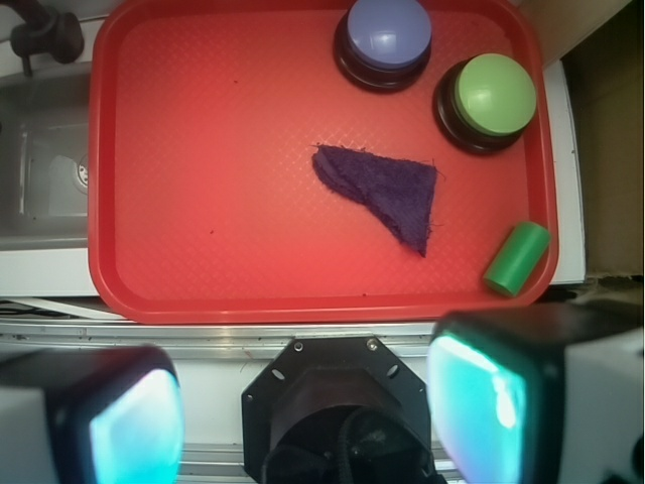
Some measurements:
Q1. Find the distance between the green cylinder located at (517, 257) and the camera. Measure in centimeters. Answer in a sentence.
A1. The z-distance from the camera to the green cylinder located at (517, 257) is 27.4 centimeters.

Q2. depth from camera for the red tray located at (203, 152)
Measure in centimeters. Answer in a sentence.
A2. The z-distance from the camera to the red tray located at (203, 152) is 29.3 centimeters.

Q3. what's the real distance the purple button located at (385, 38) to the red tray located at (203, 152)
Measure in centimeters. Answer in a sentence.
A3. The real-world distance between the purple button located at (385, 38) and the red tray located at (203, 152) is approximately 18.2 centimeters.

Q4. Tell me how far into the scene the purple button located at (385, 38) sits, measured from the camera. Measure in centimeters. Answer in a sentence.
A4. In camera coordinates, the purple button located at (385, 38) has a depth of 26.5 centimeters.

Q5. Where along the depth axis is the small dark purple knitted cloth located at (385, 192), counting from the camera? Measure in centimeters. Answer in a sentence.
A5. The range from the camera to the small dark purple knitted cloth located at (385, 192) is 28.0 centimeters.

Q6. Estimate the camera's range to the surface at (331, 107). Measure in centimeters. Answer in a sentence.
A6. Looking through the camera, the surface at (331, 107) is about 29.3 centimeters away.

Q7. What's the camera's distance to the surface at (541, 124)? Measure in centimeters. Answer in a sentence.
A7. The camera is separated from the surface at (541, 124) by 28.2 centimeters.

